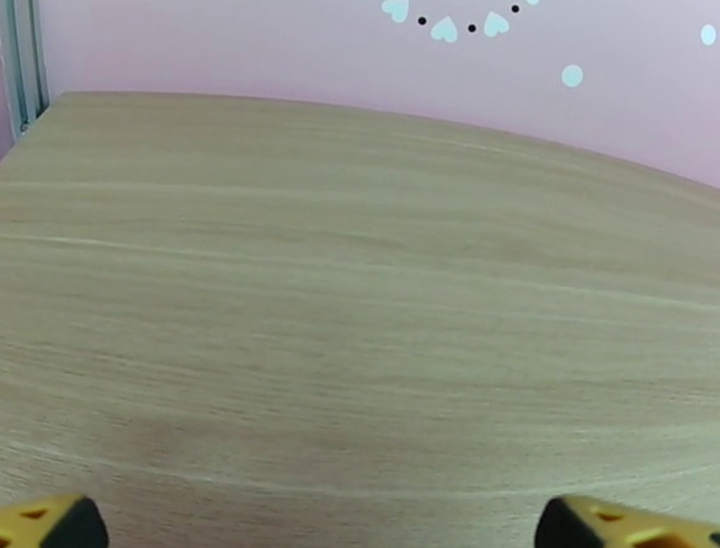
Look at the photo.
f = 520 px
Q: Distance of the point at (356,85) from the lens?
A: 43.1cm.
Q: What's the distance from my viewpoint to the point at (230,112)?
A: 39.5cm.
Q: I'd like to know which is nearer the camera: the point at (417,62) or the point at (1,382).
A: The point at (1,382).
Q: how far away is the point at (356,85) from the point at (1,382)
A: 36.0cm.
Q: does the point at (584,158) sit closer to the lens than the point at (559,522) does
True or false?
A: False.
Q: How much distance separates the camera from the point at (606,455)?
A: 21.8cm.
